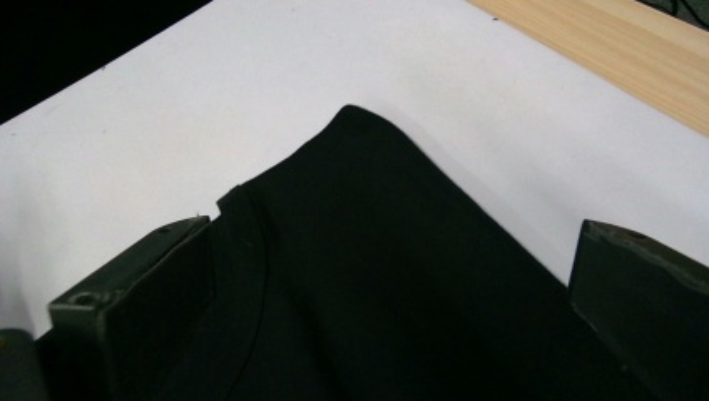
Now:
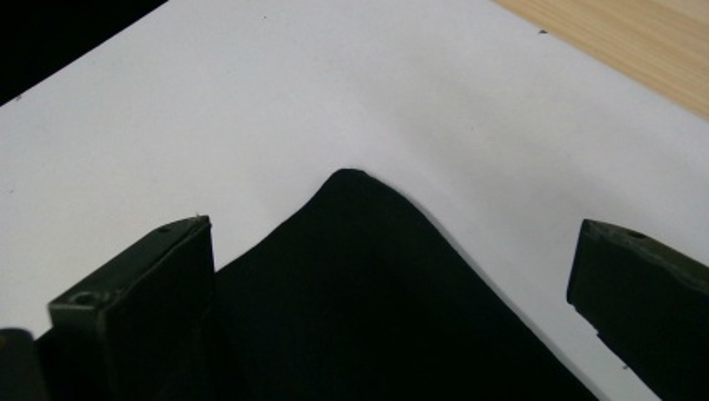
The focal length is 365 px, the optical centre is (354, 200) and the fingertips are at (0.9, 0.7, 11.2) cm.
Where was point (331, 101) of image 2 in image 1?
[341, 65]
